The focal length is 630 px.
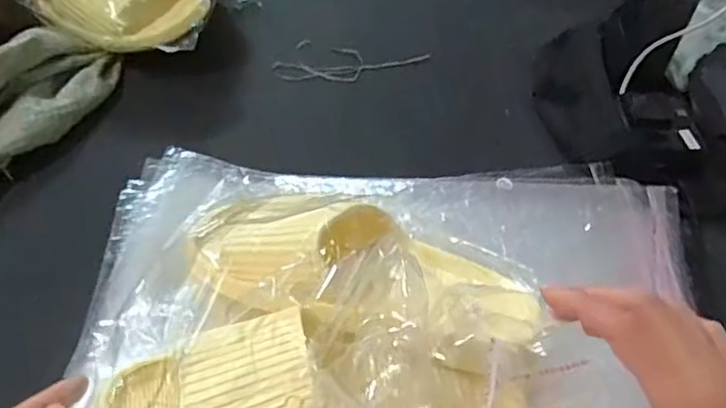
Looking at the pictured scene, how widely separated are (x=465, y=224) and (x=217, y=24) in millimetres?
395

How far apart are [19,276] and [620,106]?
56.1 cm

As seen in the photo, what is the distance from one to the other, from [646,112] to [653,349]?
0.382m

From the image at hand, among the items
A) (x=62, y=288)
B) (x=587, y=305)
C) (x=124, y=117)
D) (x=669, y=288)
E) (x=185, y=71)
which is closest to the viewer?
(x=587, y=305)

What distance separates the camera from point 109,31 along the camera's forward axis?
607mm

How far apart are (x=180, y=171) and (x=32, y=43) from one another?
21.9 cm

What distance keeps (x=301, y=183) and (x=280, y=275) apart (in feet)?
0.501

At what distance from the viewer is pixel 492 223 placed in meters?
0.470

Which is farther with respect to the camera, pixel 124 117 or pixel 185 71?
pixel 185 71

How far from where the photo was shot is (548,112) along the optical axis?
0.624m

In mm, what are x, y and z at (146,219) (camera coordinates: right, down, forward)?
(-158, 11, 458)

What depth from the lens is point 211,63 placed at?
694 millimetres

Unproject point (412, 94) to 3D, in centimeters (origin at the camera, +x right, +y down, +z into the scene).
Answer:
(5.4, -11.9, 68.3)

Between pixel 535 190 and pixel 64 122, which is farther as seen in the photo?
pixel 64 122

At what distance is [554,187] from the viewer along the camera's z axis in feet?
1.572

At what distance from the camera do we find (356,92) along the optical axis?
0.695 m

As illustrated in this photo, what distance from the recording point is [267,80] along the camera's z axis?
701 mm

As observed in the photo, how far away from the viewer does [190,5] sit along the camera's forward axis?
2.080 ft

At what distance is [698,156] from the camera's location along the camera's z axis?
57.0 cm

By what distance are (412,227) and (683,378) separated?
23.3cm

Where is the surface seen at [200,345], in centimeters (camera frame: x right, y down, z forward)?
(-8.6, 7.5, 33.3)

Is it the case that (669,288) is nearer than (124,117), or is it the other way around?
(669,288)

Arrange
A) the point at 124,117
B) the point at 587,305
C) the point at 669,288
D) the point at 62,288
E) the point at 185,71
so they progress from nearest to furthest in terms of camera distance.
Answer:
the point at 587,305
the point at 669,288
the point at 62,288
the point at 124,117
the point at 185,71
